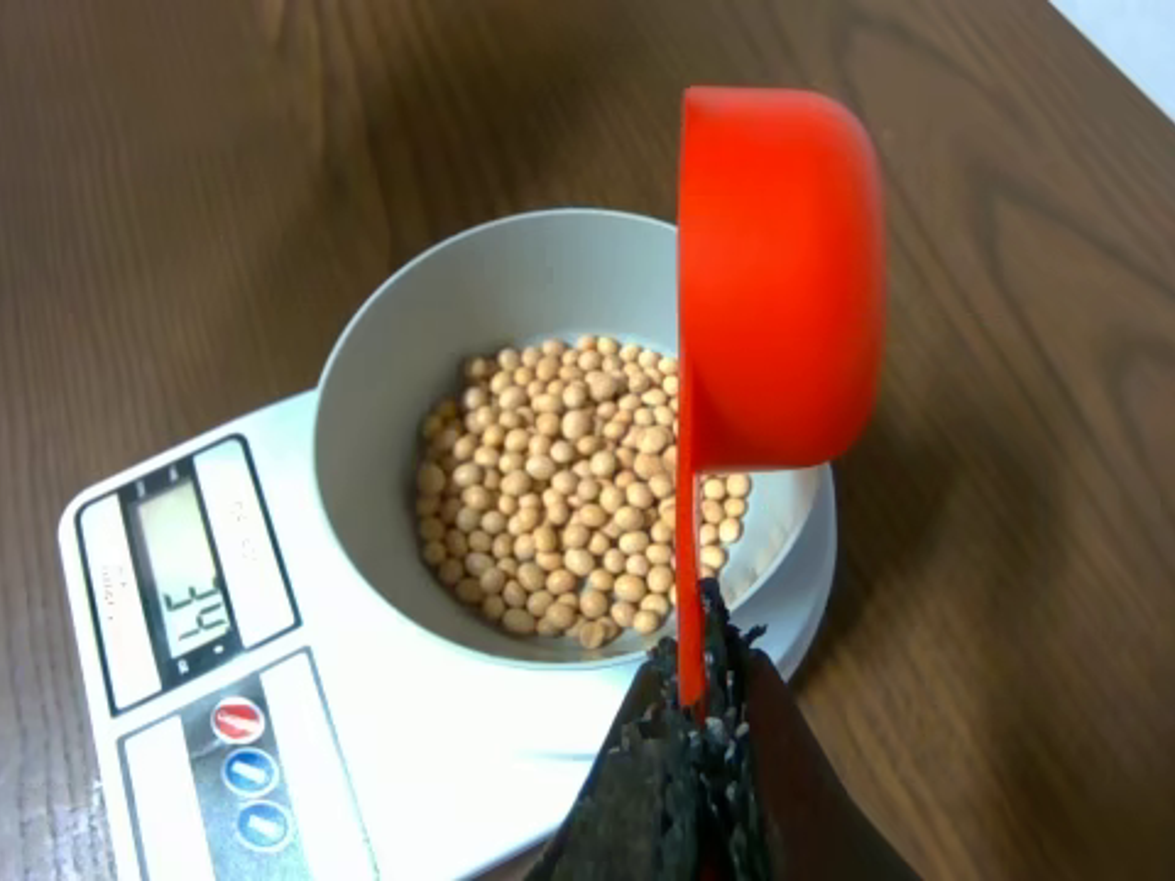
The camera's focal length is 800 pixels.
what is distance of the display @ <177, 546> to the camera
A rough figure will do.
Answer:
23 centimeters.
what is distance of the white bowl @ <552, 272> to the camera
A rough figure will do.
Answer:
22 centimeters.
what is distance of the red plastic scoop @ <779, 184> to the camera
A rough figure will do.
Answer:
10 centimeters.
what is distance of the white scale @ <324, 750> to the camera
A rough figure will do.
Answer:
21 centimeters.
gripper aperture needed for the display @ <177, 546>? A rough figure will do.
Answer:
2 centimeters.
